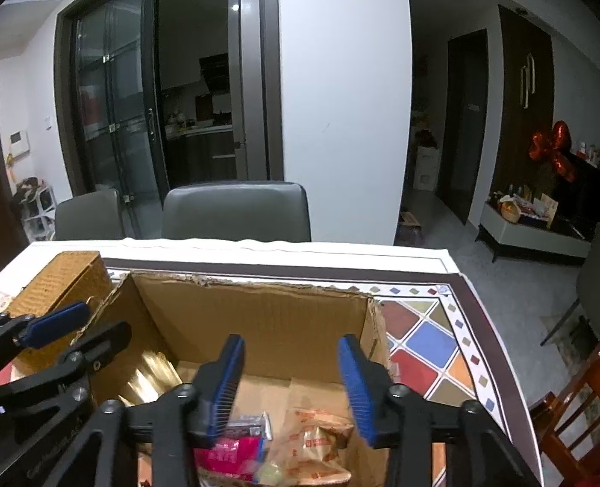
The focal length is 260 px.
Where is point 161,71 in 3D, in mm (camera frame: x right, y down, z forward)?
(-1828, -2409, 2671)

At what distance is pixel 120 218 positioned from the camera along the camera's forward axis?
2.317 ft

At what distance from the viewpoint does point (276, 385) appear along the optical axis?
0.883 feet

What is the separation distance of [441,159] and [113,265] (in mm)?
3429

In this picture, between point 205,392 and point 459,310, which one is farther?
point 459,310

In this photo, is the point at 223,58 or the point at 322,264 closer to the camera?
the point at 322,264

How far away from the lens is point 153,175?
1434mm

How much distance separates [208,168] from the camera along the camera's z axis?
10.576 ft

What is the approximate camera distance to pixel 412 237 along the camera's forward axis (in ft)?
5.418

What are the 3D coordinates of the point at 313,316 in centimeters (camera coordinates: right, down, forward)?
(1.1, 6.0, 21.3)

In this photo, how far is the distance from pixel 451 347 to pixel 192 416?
369mm

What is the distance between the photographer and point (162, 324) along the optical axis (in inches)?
9.88

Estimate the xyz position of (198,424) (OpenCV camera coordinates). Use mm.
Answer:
(-29, 52, 59)

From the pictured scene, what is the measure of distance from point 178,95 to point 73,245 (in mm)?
3353

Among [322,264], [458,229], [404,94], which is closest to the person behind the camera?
[322,264]

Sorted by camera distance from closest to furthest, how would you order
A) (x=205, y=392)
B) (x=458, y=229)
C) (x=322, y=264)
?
(x=205, y=392), (x=322, y=264), (x=458, y=229)

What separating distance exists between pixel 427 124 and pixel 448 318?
3.525 metres

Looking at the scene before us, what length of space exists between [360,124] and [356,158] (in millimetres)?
168

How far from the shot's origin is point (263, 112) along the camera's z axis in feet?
3.896

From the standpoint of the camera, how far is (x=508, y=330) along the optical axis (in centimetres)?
116.5

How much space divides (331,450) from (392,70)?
129.9 cm

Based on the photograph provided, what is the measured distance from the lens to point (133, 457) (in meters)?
0.049

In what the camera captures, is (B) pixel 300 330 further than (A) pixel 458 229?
No
